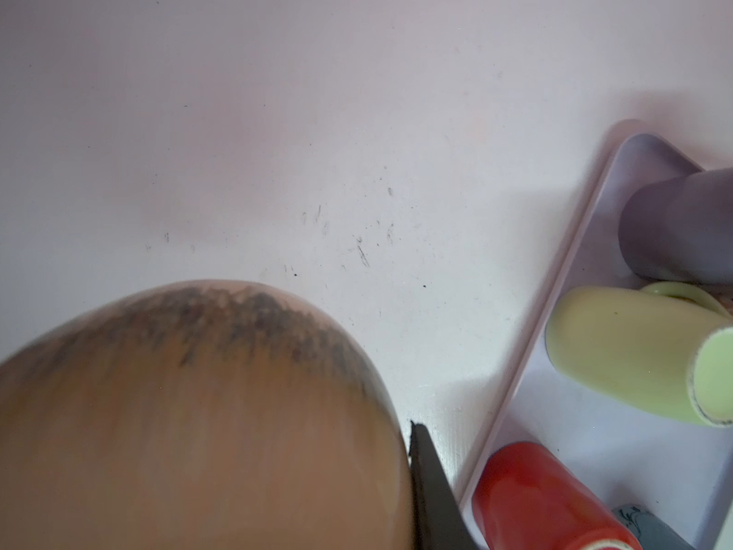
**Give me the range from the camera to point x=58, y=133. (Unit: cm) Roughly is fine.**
22cm

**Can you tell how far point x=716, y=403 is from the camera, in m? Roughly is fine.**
0.16m

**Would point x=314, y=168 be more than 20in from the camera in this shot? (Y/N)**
N

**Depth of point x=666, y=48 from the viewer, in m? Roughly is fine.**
0.26m

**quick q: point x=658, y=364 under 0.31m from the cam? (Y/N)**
Y

